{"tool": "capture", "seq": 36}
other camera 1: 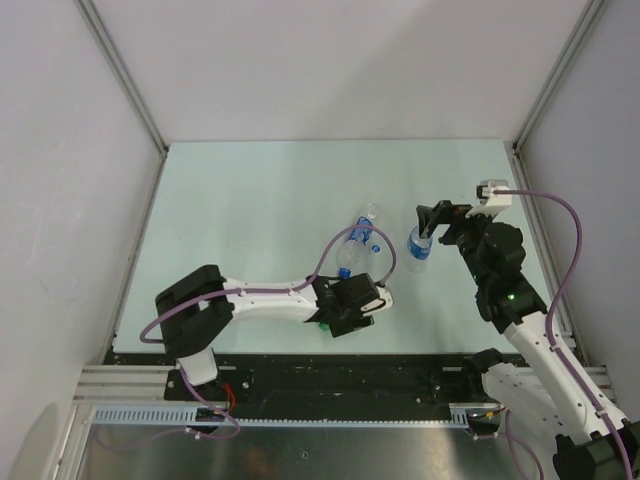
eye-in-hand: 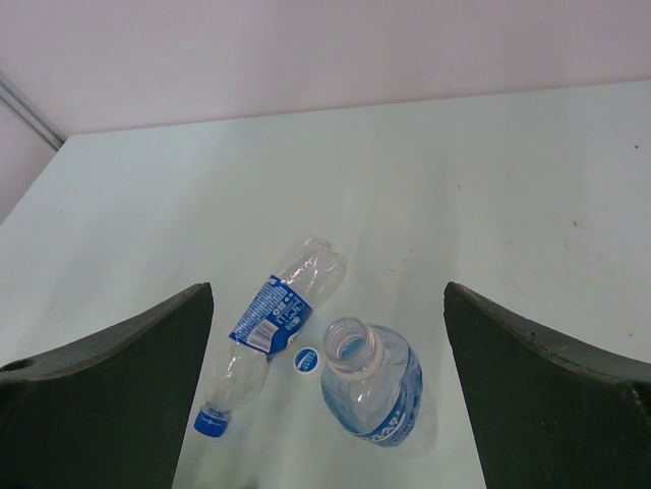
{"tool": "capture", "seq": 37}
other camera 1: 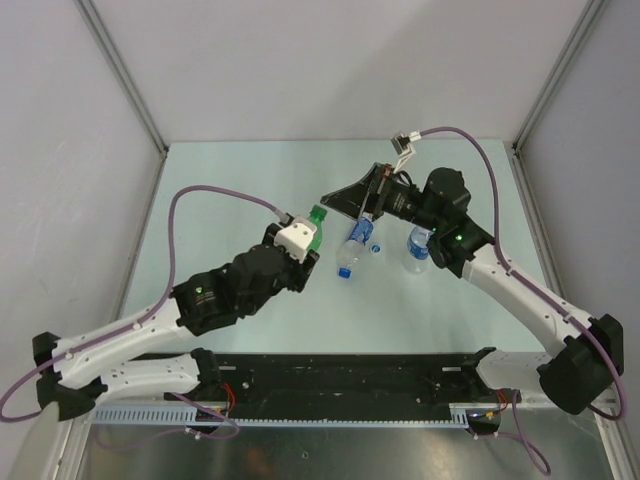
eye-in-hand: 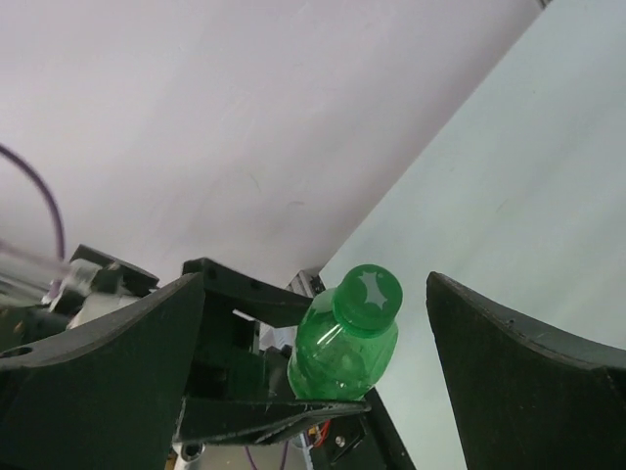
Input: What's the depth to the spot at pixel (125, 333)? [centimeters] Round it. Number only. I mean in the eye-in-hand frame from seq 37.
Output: 9
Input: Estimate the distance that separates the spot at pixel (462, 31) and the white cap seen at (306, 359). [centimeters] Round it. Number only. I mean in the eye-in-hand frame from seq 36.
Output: 46
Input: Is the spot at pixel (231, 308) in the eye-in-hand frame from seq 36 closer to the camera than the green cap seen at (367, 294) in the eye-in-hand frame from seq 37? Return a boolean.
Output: False
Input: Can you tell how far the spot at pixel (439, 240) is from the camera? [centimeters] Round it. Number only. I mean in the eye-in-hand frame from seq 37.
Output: 61
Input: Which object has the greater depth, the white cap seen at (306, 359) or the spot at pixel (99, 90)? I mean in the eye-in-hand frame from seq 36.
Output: spot at pixel (99, 90)
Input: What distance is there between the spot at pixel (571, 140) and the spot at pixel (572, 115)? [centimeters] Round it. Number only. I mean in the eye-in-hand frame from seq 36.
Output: 5
